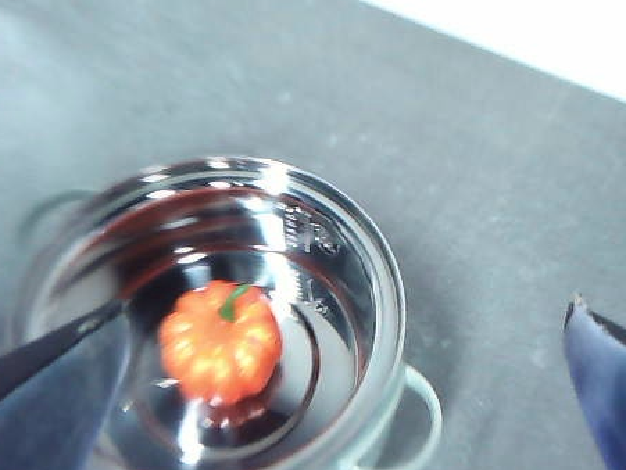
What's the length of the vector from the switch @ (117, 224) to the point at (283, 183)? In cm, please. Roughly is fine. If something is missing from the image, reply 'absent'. absent
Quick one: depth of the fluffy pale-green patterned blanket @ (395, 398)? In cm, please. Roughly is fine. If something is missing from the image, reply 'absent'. absent
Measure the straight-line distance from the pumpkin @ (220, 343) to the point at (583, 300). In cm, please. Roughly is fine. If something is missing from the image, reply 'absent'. Roughly 32 cm.
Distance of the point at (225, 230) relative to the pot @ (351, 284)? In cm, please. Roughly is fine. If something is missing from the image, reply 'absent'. Roughly 11 cm.
